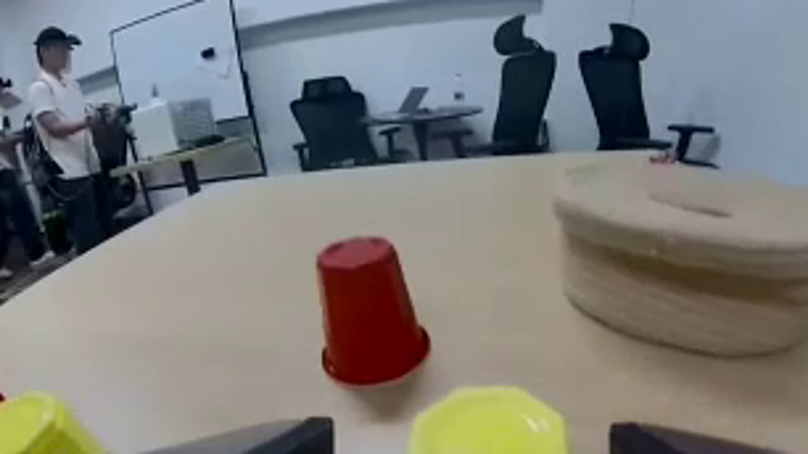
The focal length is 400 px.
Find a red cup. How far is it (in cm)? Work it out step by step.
Pixel: (376, 339)
Endpoints: (323, 313), (410, 308)
Apparent size = √((410 - 323)² + (313 - 308)²) = 87 px
Actual size ≈ 5.1 cm
Depth = focal length × actual size / apparent size = 400 × 5.1 / 87 = 23.4 cm
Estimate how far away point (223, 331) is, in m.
0.29
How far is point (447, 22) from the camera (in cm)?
251.1
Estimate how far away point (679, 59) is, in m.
2.06
